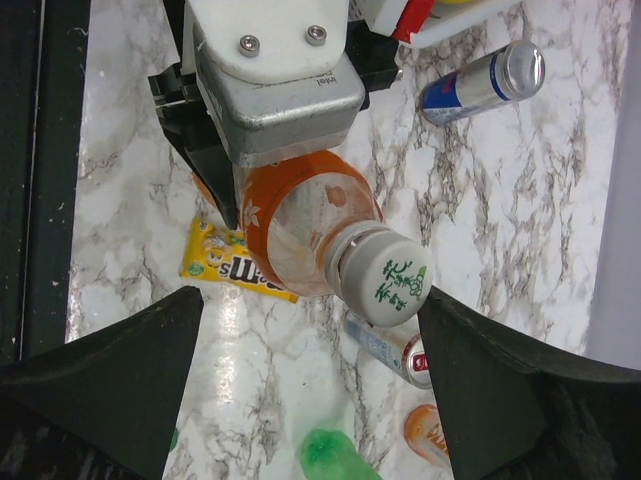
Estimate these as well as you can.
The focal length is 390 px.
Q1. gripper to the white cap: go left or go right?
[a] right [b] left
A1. [a]

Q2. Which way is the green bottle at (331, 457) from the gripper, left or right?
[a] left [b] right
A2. [b]

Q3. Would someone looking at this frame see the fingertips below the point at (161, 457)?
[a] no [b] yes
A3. [a]

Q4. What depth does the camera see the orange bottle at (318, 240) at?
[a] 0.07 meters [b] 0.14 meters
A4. [b]

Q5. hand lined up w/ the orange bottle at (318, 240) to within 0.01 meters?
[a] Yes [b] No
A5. [b]

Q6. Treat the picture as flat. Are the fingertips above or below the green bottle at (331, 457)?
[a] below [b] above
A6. [b]

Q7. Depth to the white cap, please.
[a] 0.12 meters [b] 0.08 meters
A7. [a]

